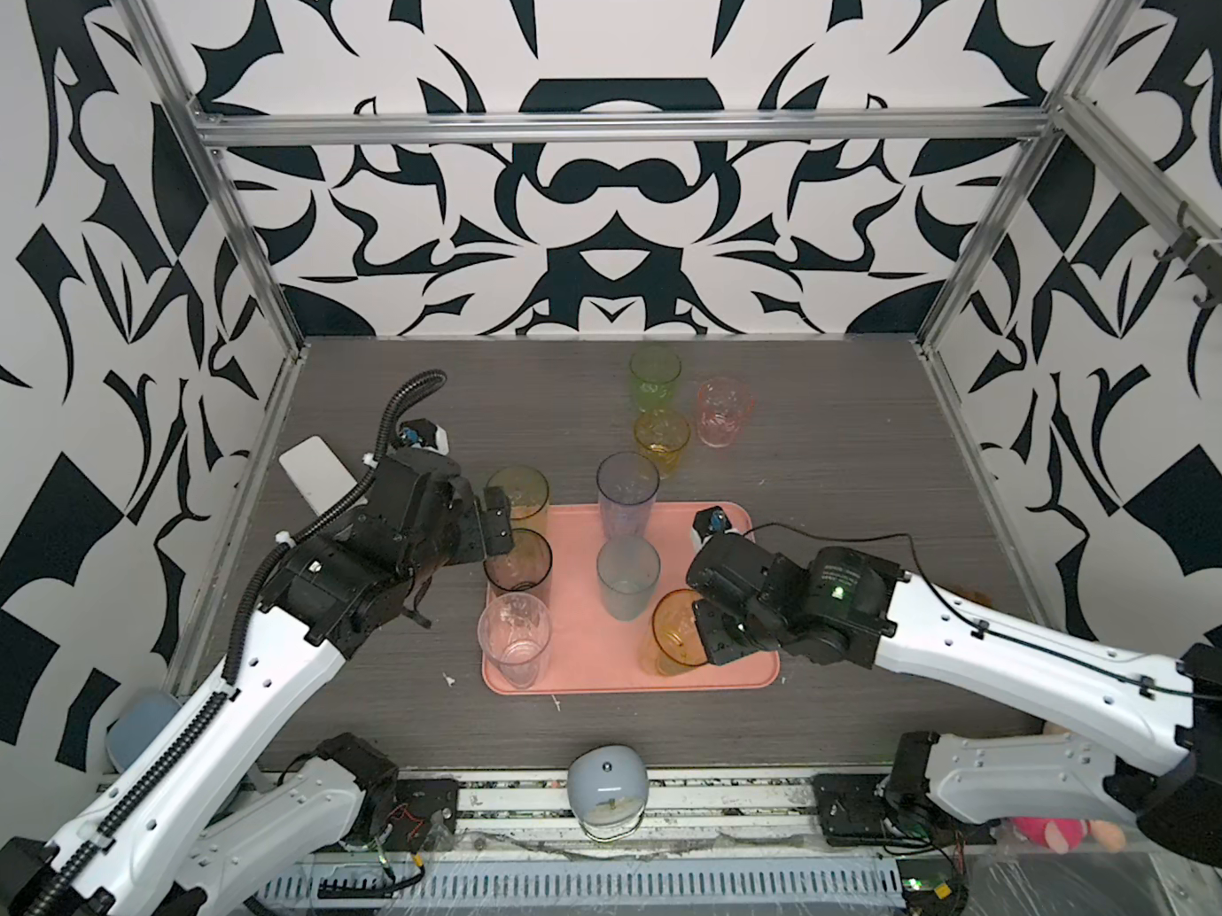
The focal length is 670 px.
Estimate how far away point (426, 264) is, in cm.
115.9
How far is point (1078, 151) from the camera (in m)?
0.885
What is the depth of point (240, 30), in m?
0.873
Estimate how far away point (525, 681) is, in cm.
83.4
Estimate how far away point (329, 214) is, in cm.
108.9
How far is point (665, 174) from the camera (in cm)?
104.4
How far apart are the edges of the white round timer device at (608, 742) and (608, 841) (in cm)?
11.9
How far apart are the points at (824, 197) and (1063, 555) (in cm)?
63.0
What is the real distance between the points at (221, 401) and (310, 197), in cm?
34.7
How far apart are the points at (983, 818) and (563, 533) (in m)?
0.580
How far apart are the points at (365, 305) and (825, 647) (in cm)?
100.0
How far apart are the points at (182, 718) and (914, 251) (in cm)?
119.1
